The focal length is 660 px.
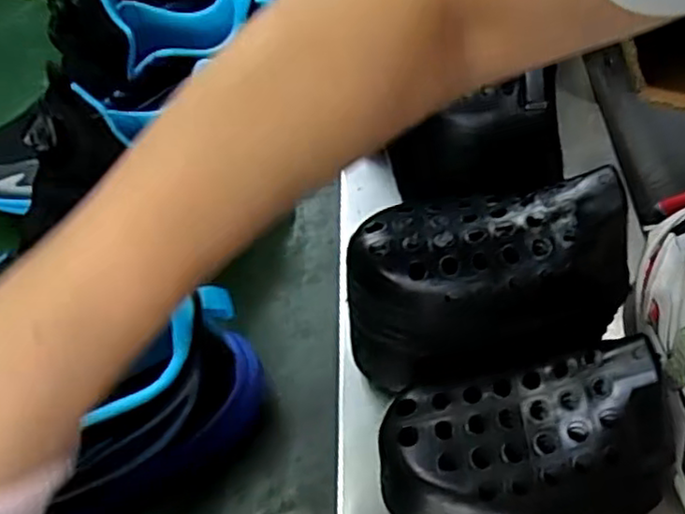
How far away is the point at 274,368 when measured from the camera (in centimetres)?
48.3

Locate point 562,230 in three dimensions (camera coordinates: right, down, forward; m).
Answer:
(0.111, -0.013, 0.316)

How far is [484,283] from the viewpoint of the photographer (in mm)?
325

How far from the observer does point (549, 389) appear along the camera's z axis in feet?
1.033

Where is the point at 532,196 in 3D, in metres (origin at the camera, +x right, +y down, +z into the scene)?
(0.103, -0.032, 0.343)

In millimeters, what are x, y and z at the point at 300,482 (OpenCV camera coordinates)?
(-22, 143, 428)

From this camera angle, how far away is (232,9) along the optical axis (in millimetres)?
607

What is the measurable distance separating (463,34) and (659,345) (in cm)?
23.4

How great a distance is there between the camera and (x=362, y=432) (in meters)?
0.423

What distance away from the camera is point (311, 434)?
44.5cm

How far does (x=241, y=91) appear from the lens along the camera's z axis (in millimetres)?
236

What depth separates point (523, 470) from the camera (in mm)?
311

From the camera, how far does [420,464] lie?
0.318m
